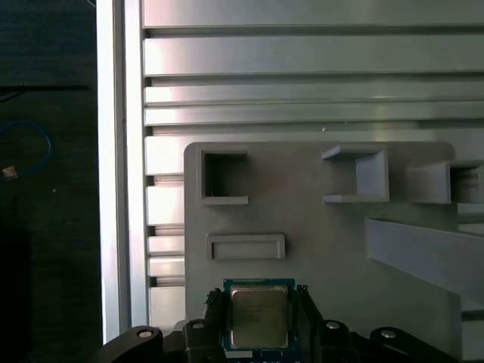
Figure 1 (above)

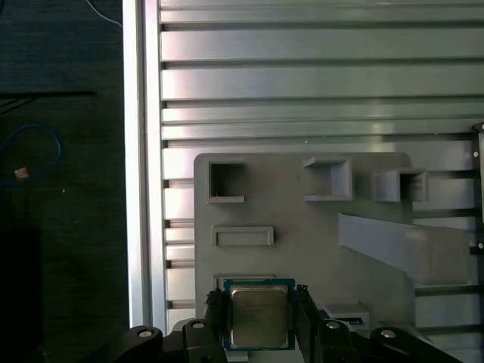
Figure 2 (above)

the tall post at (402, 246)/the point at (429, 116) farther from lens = the point at (429, 116)
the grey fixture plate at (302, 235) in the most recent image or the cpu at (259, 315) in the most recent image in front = the cpu
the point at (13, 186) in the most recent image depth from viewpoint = 1.116 m
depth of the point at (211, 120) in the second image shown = 0.302 m
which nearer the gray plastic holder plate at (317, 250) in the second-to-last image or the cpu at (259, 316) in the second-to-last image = the cpu
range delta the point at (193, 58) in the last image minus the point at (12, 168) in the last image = -0.819 m
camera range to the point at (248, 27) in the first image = 0.244 m
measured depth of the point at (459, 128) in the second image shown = 0.310 m
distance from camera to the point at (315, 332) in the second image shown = 0.113 m
